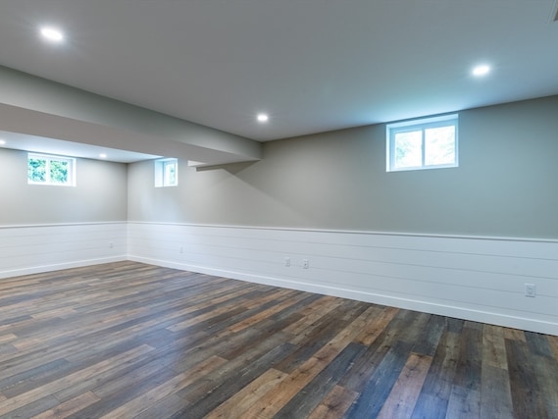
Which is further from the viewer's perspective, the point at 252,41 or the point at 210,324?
the point at 210,324

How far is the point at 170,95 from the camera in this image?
9.97 feet

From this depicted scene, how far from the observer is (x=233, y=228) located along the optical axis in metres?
5.43

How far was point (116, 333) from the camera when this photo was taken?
3059mm

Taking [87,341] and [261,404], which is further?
[87,341]

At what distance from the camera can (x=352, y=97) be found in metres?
3.07

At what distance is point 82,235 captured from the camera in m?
6.51

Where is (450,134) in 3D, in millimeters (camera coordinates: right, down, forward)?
(2026, -880, 3662)

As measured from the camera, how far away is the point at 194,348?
8.95 feet

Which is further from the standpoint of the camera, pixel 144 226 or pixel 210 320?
pixel 144 226

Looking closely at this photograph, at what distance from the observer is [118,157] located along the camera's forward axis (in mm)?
6448

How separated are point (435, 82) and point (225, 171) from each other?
372 cm

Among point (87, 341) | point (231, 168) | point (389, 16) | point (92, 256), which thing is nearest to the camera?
point (389, 16)

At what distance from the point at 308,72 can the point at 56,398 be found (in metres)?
2.90

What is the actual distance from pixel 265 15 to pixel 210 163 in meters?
3.95

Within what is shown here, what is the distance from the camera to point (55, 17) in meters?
1.81

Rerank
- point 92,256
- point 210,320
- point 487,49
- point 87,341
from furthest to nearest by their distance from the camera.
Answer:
point 92,256, point 210,320, point 87,341, point 487,49

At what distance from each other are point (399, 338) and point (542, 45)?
258 cm

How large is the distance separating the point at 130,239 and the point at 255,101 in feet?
17.8

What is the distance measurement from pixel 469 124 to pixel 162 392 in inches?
152

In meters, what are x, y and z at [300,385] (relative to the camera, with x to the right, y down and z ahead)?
(0.15, 1.23, 2.18)

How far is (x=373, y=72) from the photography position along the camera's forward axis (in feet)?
8.23

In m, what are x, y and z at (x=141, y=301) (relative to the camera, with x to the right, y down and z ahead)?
(-1.78, 1.20, 4.06)
